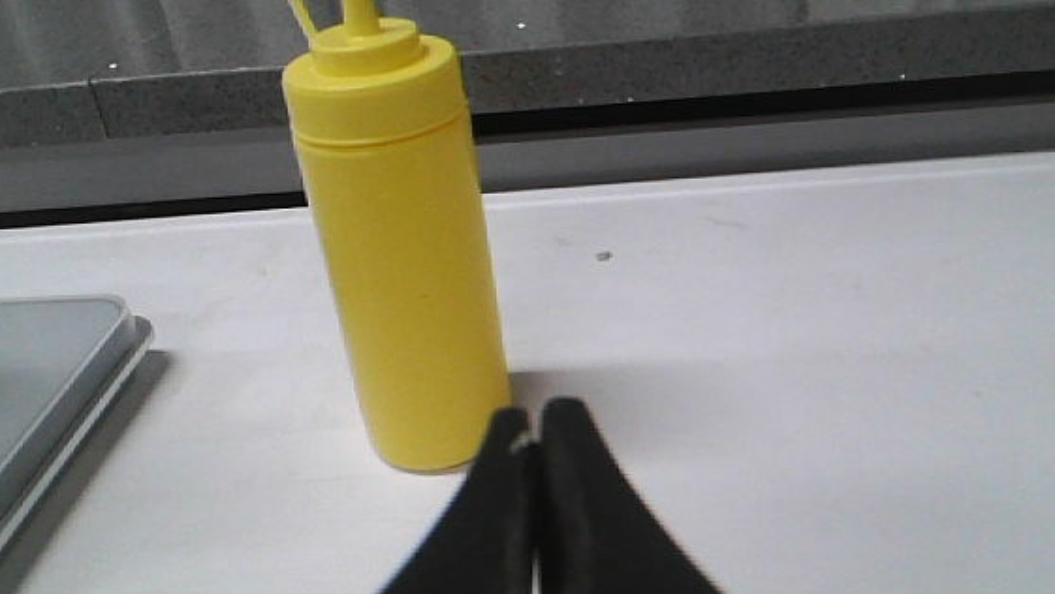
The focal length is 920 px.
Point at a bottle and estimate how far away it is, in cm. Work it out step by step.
Location: (375, 93)
Opposite edges: (307, 194), (474, 157)
Size in the image = sqrt((474 - 307)^2 + (194 - 157)^2) = 171 px
Actual size ≈ 6.0 cm
Distance from the camera = focal length * actual size / size in the image = 920 * 6.0 / 171 = 32.3 cm
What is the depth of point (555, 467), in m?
0.10
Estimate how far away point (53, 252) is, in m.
0.58
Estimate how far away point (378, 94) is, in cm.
30.0
